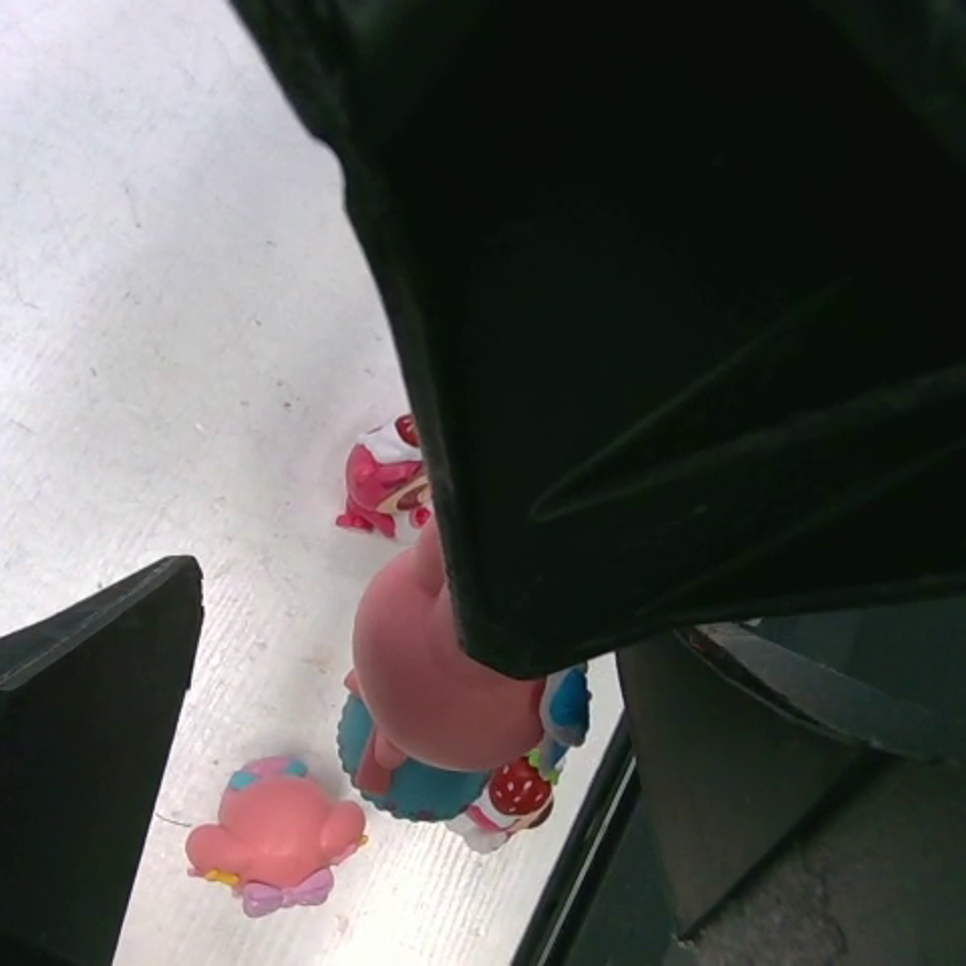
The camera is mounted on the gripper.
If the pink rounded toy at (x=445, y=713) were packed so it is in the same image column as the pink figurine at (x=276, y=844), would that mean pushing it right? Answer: no
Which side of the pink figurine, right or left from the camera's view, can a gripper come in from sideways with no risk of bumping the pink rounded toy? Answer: left
